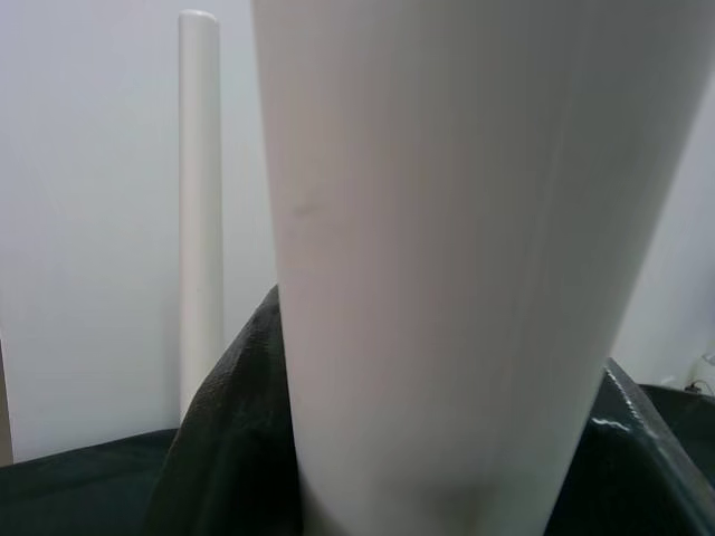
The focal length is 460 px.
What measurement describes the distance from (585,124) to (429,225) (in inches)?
0.77

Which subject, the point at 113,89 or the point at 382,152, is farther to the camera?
the point at 113,89

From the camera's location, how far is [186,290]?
0.305 m

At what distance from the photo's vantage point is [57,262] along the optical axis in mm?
458

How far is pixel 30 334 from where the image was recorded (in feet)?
1.524

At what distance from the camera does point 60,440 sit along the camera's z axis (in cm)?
49.9

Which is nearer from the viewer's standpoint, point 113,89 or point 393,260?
point 393,260

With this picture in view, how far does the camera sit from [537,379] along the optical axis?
0.060 meters

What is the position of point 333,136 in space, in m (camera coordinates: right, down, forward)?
(-0.003, -0.015, 0.052)

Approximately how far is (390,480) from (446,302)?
23 millimetres

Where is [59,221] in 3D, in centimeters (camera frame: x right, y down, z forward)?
(-29.7, -4.5, 44.7)

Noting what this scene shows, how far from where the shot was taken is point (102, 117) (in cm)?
43.4

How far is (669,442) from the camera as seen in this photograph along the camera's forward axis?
0.061 meters

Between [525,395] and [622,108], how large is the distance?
0.037 metres

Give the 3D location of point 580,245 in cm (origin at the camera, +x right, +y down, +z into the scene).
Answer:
(2.6, -0.3, 5.4)

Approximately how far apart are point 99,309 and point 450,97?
1.752ft

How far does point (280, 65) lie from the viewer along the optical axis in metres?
0.054

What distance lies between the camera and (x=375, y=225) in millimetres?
54

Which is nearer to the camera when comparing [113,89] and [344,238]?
[344,238]

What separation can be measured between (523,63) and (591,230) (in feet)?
0.070
